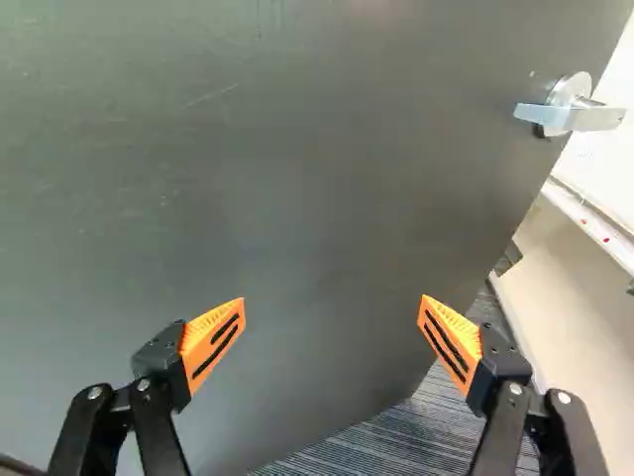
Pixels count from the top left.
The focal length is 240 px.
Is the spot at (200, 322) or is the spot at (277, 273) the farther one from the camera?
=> the spot at (277, 273)
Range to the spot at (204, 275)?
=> 0.246 m
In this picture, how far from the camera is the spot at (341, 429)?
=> 0.813 m
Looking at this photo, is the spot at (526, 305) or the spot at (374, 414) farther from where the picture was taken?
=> the spot at (526, 305)
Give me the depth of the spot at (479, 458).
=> 0.079 m
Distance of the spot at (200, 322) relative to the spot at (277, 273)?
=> 0.145 m
